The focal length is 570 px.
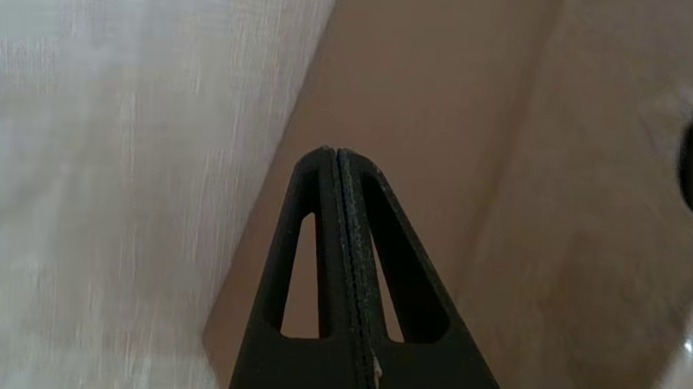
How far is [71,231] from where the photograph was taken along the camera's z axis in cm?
16.4

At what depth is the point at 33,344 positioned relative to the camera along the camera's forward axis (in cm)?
17.1

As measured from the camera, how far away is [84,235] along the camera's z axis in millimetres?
167

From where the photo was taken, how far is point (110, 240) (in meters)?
0.174

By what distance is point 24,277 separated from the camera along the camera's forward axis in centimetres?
16.0
